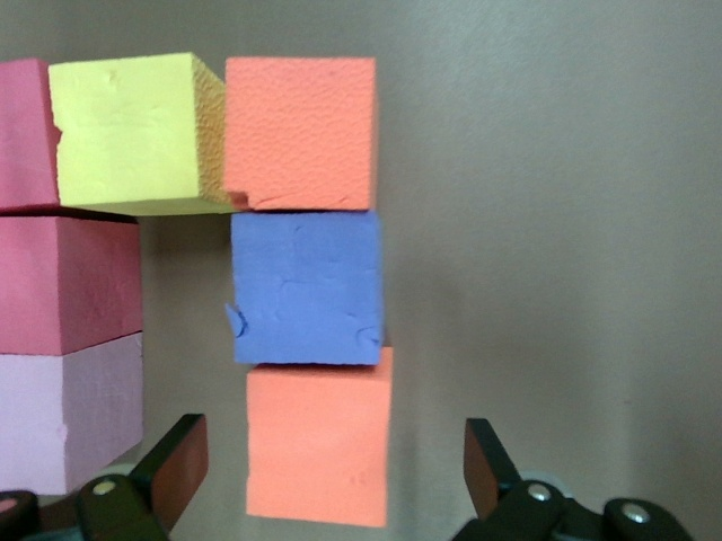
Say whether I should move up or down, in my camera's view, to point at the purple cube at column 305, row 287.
Up.
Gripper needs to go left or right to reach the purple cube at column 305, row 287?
Left.
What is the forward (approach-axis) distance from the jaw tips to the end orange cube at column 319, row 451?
1 cm.
